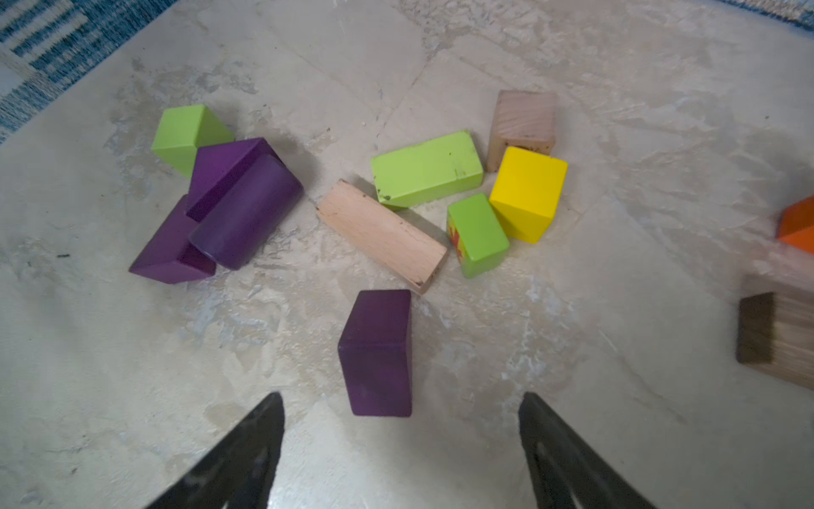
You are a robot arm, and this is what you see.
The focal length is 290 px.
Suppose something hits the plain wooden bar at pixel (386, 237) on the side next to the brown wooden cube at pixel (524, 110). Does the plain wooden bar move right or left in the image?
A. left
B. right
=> A
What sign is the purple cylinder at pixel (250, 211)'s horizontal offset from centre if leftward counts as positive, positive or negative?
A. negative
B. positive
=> B
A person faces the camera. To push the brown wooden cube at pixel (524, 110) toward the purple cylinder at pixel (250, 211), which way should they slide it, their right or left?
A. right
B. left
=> A
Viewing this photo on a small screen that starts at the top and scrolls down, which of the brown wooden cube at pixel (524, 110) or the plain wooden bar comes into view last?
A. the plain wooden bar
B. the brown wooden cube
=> A
